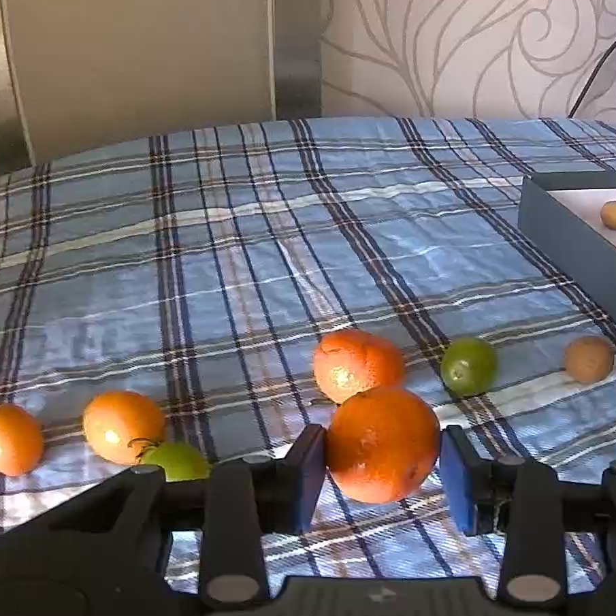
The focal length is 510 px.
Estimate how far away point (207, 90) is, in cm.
48.5
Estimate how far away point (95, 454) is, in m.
0.196
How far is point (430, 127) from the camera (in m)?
0.483
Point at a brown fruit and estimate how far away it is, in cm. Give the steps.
Position in the image: (587, 359)
Endpoints: (589, 335), (589, 384)
Size in the image = 384 - 335 = 49 px
Actual size: about 2.4 cm
Depth = focal length * actual size / size in the image = 510 * 2.4 / 49 = 25.0 cm
